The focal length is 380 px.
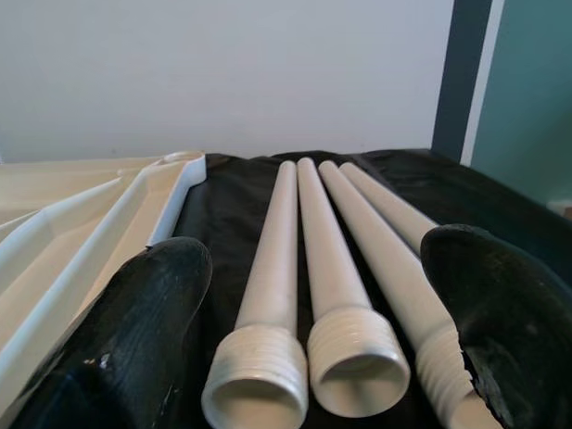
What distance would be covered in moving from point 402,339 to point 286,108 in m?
0.523

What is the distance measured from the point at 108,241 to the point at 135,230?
2.6cm

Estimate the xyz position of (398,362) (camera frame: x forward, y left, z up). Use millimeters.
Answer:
(165, -49, -65)

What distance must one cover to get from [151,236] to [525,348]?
0.276 meters

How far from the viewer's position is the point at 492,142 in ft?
2.481

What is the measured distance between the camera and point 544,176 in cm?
80.5

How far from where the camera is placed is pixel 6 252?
29.1cm

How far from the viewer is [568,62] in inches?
28.36

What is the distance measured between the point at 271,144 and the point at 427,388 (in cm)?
55.3

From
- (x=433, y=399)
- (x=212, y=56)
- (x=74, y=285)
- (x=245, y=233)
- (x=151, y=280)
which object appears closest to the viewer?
(x=151, y=280)

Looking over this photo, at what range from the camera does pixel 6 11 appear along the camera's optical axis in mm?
556

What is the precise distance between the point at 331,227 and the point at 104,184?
0.882 ft

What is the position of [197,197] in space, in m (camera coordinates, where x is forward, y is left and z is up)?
(0.440, 0.103, 0.019)

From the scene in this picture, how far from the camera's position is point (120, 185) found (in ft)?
1.419

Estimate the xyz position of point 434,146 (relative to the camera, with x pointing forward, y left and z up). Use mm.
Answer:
(719, -284, 130)

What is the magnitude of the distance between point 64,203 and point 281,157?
0.311 metres

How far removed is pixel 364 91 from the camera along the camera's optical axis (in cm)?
65.9

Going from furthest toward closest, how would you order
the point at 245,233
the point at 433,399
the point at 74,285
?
the point at 245,233 → the point at 74,285 → the point at 433,399

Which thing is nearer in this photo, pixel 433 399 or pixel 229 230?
pixel 433 399

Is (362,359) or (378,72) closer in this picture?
(362,359)

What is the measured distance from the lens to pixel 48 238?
1.097 ft

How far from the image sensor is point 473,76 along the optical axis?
2.240ft

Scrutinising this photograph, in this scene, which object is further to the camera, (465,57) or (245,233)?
(465,57)
